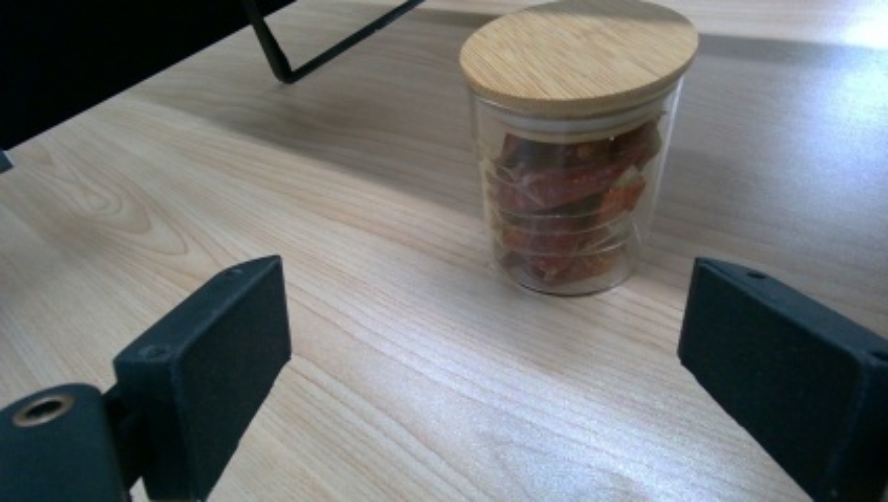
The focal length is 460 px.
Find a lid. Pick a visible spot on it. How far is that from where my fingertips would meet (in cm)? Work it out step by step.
Where the fingertips would meet: pixel (479, 277), depth ≈ 11.2 cm
Lid: pixel (574, 57), depth ≈ 11.5 cm
Forward = object depth - fingertip depth = 11.5 - 11.2 = 0.3 cm
Right of the fingertips ≈ 2.4 cm
Down from the fingertips ≈ -5.5 cm
Total distance = √(forward² + right² + down²) = √(0.3² + 2.4² + (-5.5)²) = 6.0 cm
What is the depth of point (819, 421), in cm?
6.5
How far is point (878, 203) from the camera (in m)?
0.17
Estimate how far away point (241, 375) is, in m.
0.08
